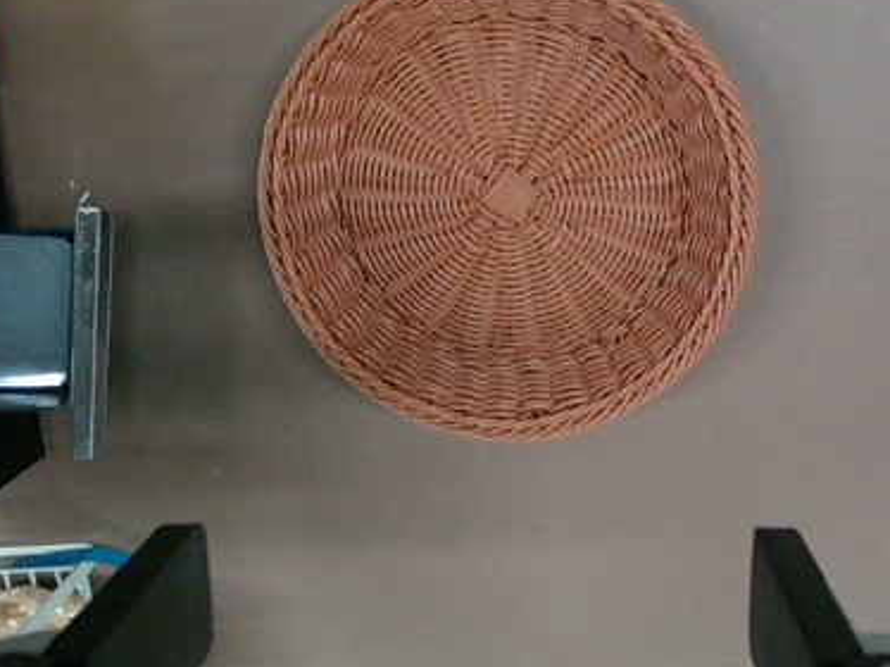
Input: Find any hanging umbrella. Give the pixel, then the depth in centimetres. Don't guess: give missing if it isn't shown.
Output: missing
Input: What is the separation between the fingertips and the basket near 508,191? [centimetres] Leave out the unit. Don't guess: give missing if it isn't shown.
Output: 42.7
